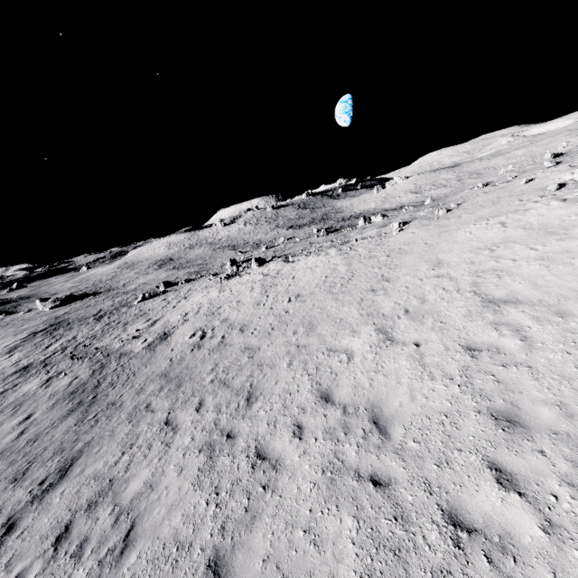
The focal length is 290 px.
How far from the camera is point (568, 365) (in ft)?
19.2

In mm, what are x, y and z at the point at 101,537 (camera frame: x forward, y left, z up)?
(6277, 4070, -5404)

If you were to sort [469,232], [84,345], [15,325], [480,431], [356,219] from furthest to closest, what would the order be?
[356,219] → [15,325] → [84,345] → [469,232] → [480,431]

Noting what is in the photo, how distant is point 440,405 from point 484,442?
42.8 inches

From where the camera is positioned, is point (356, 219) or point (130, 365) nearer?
point (130, 365)

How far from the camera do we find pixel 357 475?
5586 mm

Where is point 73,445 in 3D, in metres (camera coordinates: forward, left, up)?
(9.91, 7.39, -5.38)

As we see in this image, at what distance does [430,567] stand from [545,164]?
65.0 feet

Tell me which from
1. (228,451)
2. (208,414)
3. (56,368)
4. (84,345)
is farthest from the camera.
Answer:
(84,345)

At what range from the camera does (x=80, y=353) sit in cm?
2158

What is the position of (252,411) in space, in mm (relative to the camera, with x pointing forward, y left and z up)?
(8477, 1073, -3589)

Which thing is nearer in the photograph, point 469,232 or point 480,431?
point 480,431

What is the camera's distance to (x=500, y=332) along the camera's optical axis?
7395 mm

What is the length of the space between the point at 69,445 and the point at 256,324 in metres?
8.34

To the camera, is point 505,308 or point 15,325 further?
point 15,325

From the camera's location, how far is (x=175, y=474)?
23.7 feet

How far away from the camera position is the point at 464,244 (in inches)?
499

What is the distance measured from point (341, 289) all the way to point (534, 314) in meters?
7.86

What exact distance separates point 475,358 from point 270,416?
5.45 metres

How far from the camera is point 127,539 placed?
19.8 feet

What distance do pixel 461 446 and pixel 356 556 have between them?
2.62 meters

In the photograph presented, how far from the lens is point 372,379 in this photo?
25.7 feet

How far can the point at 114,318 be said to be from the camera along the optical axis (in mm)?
32594
